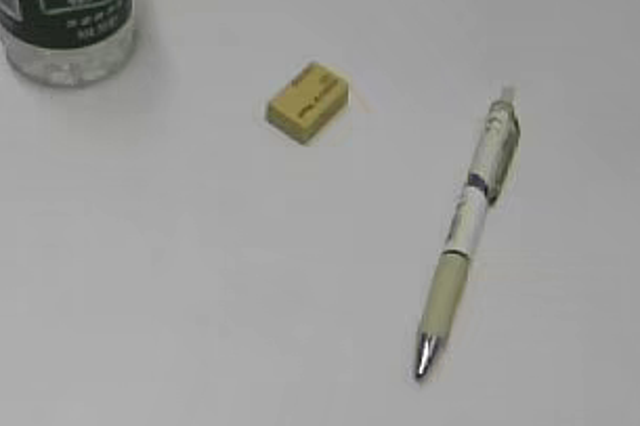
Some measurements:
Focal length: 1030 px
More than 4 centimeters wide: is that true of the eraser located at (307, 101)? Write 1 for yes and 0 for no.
0
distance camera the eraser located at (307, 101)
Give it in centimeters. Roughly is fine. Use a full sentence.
Relative to the camera, the eraser located at (307, 101) sits at a depth of 43 centimeters.
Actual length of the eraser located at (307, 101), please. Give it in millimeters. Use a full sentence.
Along its longest axis, the eraser located at (307, 101) measures 35 millimeters.
